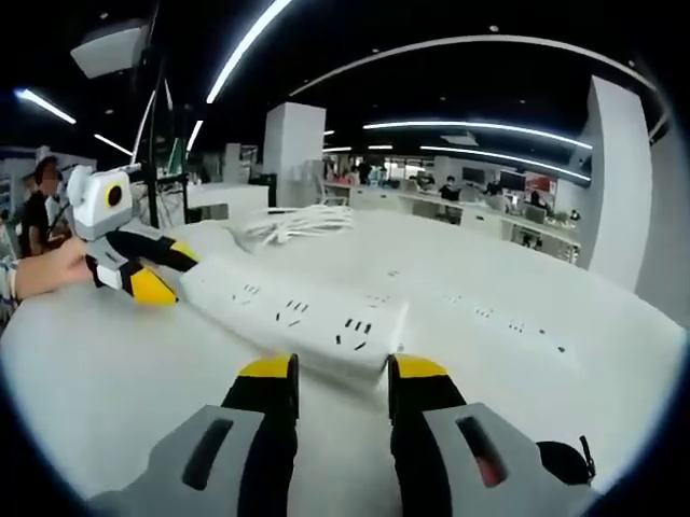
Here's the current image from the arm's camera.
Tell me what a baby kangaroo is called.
A baby kangaroo is called a joey.
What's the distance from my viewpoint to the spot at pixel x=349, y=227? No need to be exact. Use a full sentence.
Along the camera's viewing axis, the spot at pixel x=349, y=227 is 0.5 metres out.
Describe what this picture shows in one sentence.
In an office with strip lights on a dark ceiling, a hand-held gripper on the left holds a white power strip over a white table while another gripper's yellow-tipped jaws reach in from the bottom.
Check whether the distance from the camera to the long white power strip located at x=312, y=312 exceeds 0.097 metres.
yes
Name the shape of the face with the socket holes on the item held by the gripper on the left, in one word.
Rectangular
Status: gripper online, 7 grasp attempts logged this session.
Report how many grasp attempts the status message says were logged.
The status message says 7 grasp attempts were logged.
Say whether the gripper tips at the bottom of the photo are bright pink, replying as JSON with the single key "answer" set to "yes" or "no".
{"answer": "no"}
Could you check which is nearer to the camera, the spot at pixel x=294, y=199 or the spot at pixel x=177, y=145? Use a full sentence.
In this photo, of the spot at pixel x=294, y=199 and the spot at pixel x=177, y=145, the one closer to the camera is the spot at pixel x=177, y=145.
